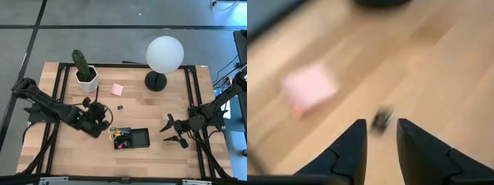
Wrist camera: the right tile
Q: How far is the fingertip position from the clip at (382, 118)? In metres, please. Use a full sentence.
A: The clip at (382, 118) sits 0.226 m from the gripper's fingertips.
